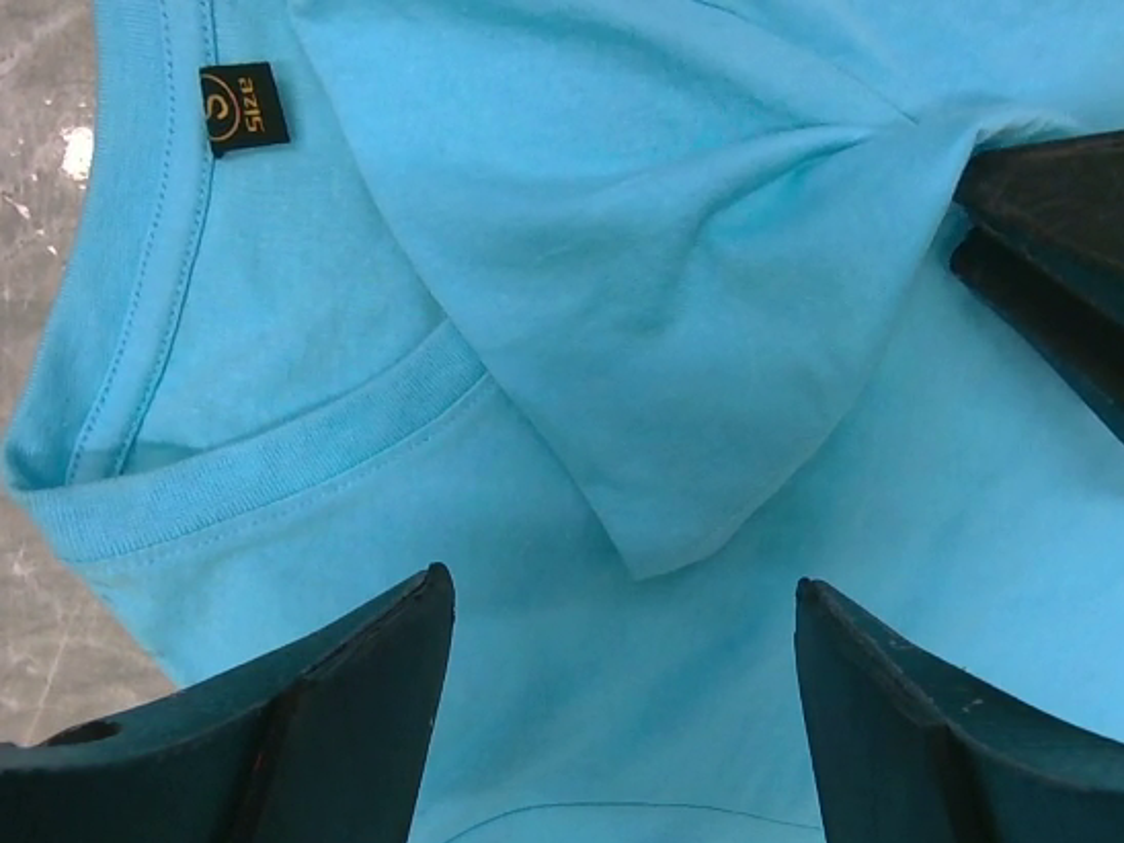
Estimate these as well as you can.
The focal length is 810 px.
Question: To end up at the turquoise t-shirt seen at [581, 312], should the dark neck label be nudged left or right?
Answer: Right.

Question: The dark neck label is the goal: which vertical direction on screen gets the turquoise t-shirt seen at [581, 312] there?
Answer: Up.

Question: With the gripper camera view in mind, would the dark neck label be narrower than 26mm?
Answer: Yes.

